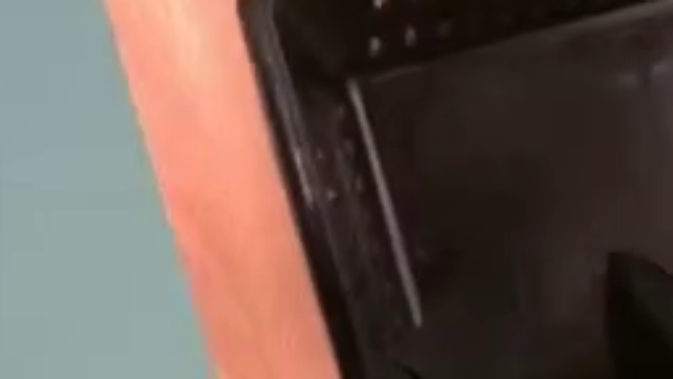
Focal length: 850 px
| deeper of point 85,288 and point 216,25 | point 85,288 |
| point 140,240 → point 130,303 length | 23 millimeters |
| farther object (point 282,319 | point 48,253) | point 48,253 |
